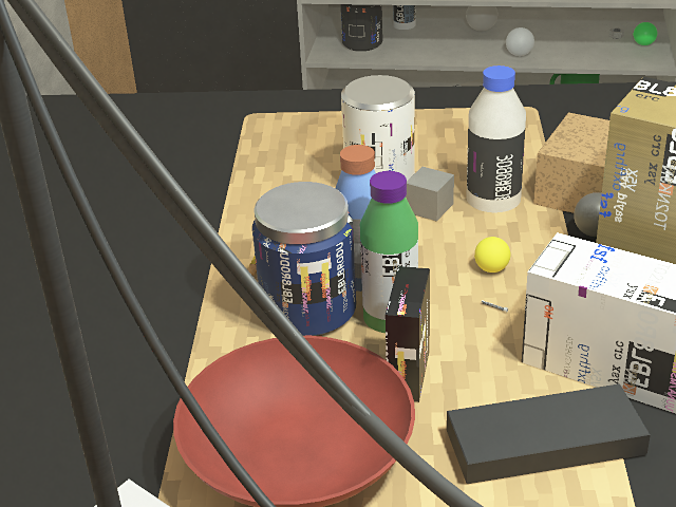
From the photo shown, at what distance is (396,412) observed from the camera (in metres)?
0.827

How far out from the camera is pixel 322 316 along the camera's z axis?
929mm

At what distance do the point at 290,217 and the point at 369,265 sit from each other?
0.078 m

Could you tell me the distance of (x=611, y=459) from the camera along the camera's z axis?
2.657ft

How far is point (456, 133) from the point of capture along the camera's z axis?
48.53 inches

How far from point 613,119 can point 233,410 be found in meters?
0.376

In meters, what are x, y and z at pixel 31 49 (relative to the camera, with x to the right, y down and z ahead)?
(-0.602, -0.401, 2.111)

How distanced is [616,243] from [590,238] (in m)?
0.145

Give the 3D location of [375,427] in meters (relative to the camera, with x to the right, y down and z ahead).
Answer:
(0.016, 0.076, 0.473)

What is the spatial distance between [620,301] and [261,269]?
29.8 cm

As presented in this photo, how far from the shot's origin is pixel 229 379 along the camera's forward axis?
0.866 metres

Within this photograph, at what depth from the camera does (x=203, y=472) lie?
78.4 cm

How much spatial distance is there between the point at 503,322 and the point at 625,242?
0.127m

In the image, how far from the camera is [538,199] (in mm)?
1098

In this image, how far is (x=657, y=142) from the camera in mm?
839

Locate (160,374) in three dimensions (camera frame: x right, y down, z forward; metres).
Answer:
(-0.151, 0.103, 0.915)

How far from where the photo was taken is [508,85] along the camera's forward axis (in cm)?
103.0
